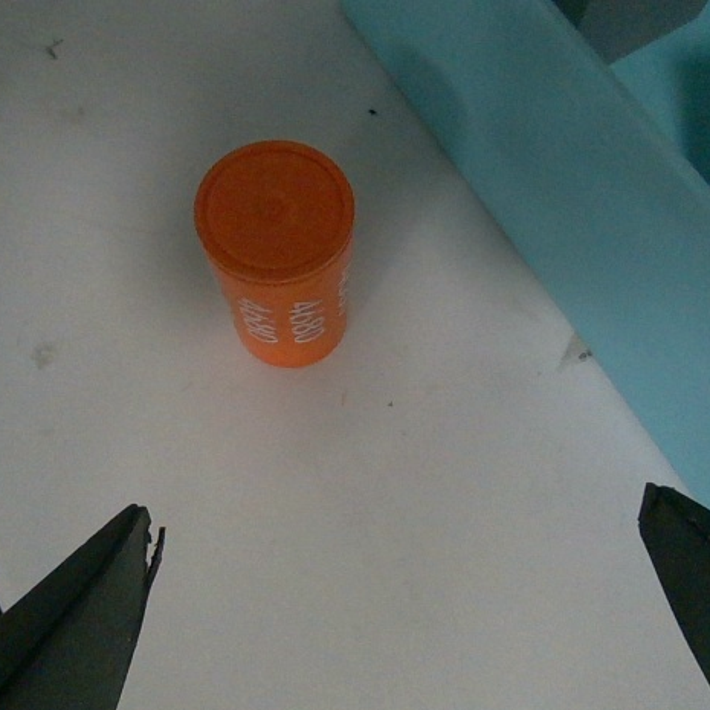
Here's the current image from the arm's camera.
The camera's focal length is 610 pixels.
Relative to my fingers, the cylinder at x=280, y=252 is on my left.
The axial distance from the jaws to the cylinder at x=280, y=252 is 0.083 metres.
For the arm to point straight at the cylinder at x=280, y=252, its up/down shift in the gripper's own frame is 0.016 metres up.
